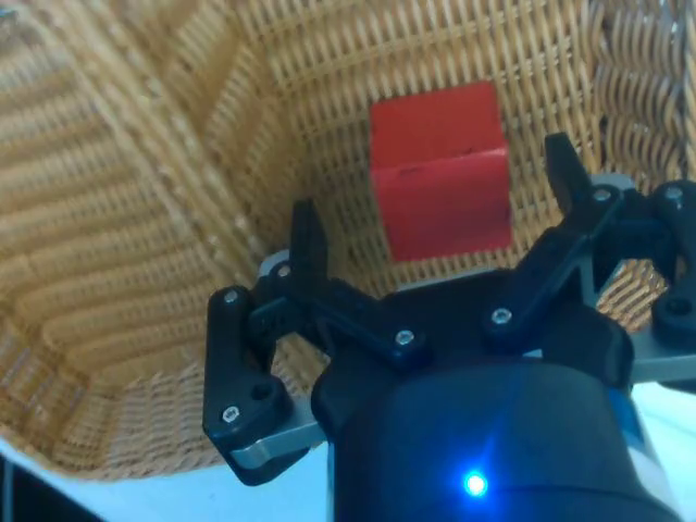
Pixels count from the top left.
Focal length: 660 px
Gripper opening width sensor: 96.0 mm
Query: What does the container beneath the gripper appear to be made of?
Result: It appears to be made of woven wicker.
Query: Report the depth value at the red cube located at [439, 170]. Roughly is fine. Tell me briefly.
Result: Somewhere near 24 cm.
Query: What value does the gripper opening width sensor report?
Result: 96.0 mm
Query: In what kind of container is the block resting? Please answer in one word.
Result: Basket
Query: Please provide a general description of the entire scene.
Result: A black robotic gripper with two open fingers is positioned over a woven wicker basket. A red block rests inside the basket, in front of the gripper. A bright blue light is lit on the body of the gripper, and a pale surface is visible beyond the basket.
